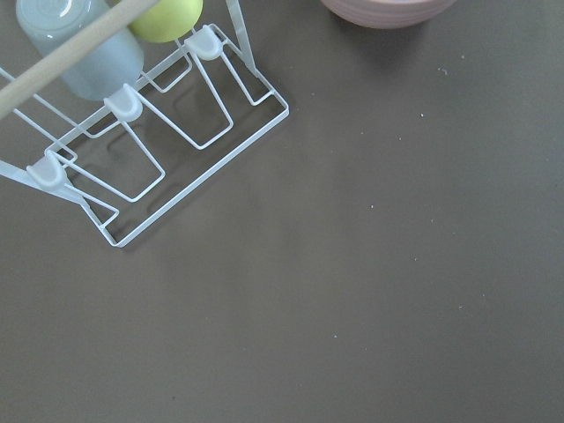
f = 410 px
1. The spot at (x=95, y=183) closer than 100cm to the lens?
yes
2. is the spot at (x=322, y=57) closer than 29cm to the camera
no
3. Say the depth of the spot at (x=476, y=310). (in cm) Answer in a sentence.
I'd say 39.0cm.
4. Tell me how far into the scene the spot at (x=293, y=402) sits, measured from the camera. (in cm) Answer in a sentence.
The depth is 38.5cm.
5. Estimate how far the spot at (x=322, y=57) lies from the spot at (x=476, y=310) in the physical scene. (in cm) Tell me briefly.
Straight line: 30.0cm.
